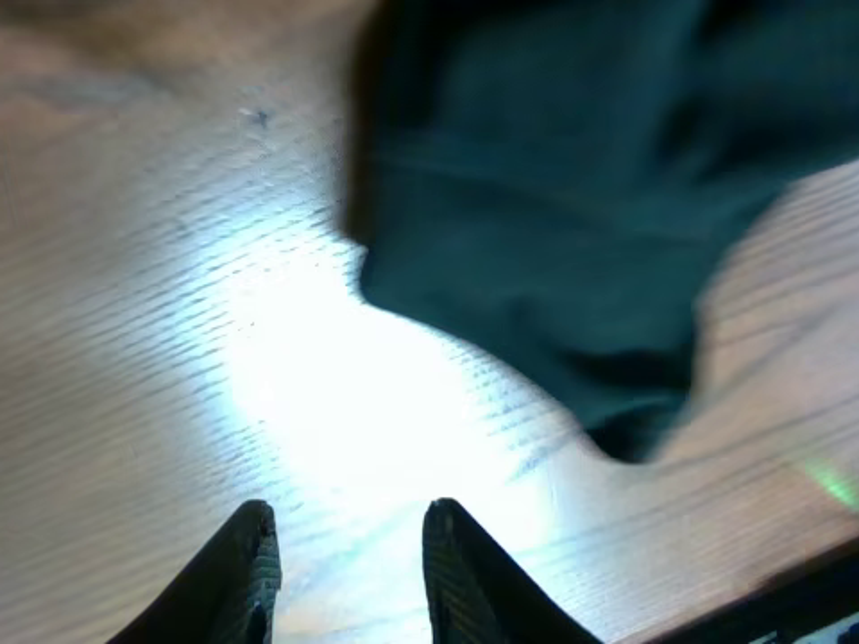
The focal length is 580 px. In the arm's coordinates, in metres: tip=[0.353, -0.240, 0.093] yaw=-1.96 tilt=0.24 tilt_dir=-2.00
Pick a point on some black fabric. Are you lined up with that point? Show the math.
Black fabric: pixel (600, 127)
Spot straight below the gripper: (271, 287)
Gap right in the image ≈ 0.101 m
Gap up in the image ≈ 0.048 m
Image right, in the arm's axes = (cos(yaw), sin(yaw)) = (cos(-1.96), sin(-1.96)) = (-0.379, -0.925)
Image up, in the arm's axes = (-sin(yaw), cos(yaw)) = (0.925, -0.379)
Move = gap right × image right + gap up × image up = 0.101 × (-0.379, -0.925) + 0.048 × (0.925, -0.379) = (0.006, -0.112) m
Target = tip + move = (0.353, -0.240) + (0.006, -0.112) = (0.359, -0.352) m
Length of the move = √(0.006² + (-0.112)²) = 0.112 m
Lined up (within 0.02 m)? 0.112 ≥ 0.02, so no
